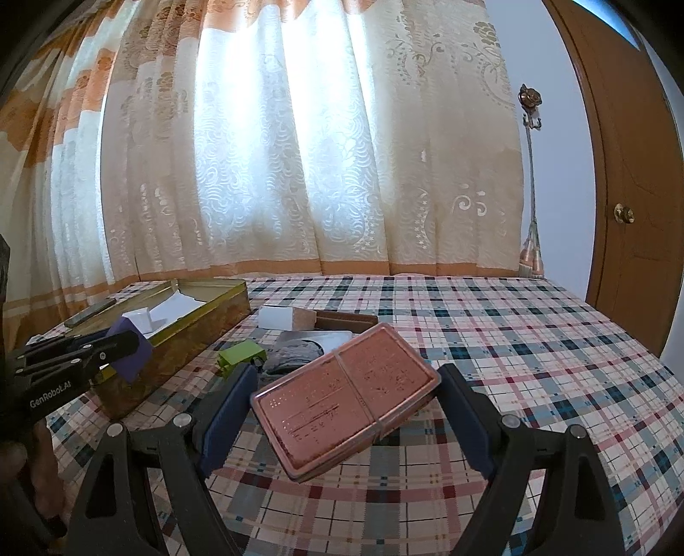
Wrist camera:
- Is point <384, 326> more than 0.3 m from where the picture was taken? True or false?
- False.
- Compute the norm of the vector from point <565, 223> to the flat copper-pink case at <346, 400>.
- 0.735 m.
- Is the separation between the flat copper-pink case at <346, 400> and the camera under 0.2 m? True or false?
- True.
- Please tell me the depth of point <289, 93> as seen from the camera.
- 0.423 m.
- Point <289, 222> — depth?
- 0.534 m.
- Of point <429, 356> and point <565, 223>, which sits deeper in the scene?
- Point <565, 223>.
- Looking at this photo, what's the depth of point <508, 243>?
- 0.486 m.
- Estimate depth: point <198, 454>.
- 0.058 m.
